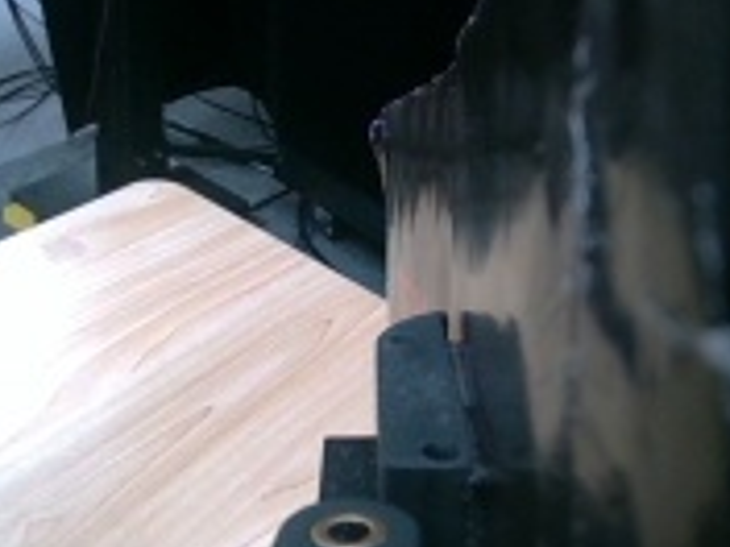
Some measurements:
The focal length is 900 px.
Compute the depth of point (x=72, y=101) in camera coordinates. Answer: around 1563 millimeters
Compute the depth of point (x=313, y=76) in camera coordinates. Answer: around 1558 millimeters
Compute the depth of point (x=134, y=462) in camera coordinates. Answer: around 408 millimeters
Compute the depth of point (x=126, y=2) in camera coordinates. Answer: around 1423 millimeters
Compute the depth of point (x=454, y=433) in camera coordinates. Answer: around 91 millimeters
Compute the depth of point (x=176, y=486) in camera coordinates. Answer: around 400 millimeters
